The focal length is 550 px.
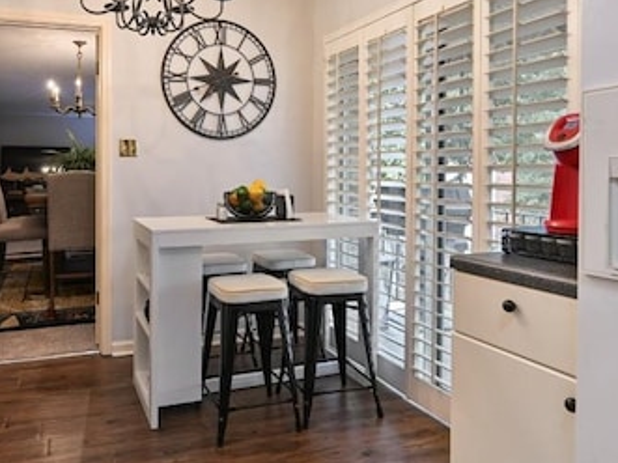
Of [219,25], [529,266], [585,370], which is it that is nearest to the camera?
[585,370]

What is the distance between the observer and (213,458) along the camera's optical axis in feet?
7.69

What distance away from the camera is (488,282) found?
165 centimetres

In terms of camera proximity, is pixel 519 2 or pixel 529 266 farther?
pixel 519 2

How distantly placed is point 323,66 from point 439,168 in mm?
1523

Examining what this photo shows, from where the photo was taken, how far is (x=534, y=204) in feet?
7.10

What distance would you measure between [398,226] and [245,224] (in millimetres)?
858

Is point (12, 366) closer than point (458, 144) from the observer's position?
No

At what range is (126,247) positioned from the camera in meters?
3.46

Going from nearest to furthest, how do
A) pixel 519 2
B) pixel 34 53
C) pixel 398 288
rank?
pixel 519 2, pixel 398 288, pixel 34 53

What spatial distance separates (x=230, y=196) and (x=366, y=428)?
1282mm

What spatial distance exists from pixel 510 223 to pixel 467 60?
74 cm

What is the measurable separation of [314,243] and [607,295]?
109 inches

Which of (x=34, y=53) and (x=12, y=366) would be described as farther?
(x=34, y=53)

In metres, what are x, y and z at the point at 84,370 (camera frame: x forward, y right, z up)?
(3.24, -1.34, -0.82)

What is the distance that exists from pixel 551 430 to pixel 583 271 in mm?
437

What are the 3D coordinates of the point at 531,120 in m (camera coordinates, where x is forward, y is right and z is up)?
(2.17, 0.83, 0.43)

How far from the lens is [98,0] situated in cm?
327

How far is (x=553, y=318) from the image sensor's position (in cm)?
145

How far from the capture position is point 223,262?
3.08 meters

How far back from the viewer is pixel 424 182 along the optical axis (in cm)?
278

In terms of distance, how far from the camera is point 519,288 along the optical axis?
154 centimetres

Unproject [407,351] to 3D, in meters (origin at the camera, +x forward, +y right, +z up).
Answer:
(2.98, 0.49, -0.61)
